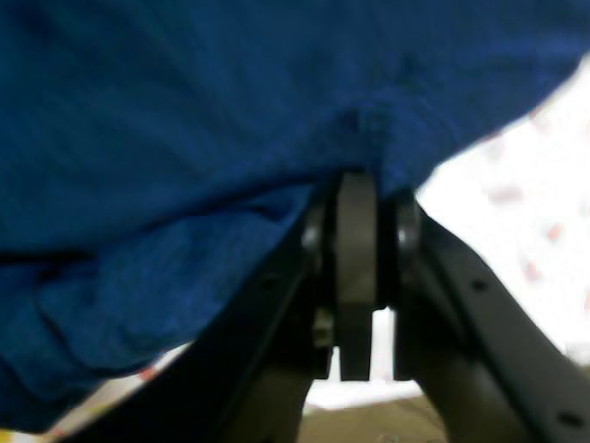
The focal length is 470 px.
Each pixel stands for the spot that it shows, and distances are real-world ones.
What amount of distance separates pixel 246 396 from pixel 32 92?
0.130 metres

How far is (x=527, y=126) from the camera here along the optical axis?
0.154 metres

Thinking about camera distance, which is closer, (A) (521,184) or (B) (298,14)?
(B) (298,14)

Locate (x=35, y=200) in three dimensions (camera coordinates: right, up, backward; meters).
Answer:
(-0.082, 0.006, -0.167)

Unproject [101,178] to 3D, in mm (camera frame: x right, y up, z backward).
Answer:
(-59, 13, -160)

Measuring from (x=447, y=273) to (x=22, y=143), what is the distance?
0.138 metres

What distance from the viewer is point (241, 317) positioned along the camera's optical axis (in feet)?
0.254

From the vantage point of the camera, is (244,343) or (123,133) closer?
(244,343)

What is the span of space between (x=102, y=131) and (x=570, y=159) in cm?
15.5

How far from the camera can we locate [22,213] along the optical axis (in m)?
0.169

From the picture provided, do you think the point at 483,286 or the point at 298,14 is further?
the point at 298,14

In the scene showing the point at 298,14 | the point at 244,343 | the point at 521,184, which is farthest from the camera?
the point at 521,184

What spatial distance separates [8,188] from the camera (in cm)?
16.6

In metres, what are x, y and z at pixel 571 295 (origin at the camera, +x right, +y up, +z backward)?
(0.115, -0.030, -0.179)

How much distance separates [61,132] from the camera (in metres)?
0.157

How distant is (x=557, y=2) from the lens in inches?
4.86

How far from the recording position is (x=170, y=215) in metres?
0.162

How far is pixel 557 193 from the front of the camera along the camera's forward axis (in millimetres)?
163

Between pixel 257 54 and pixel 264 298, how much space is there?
82mm

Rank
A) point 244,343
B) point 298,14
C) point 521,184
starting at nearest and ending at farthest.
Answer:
point 244,343
point 298,14
point 521,184

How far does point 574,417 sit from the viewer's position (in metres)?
0.051

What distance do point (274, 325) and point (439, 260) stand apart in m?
0.034
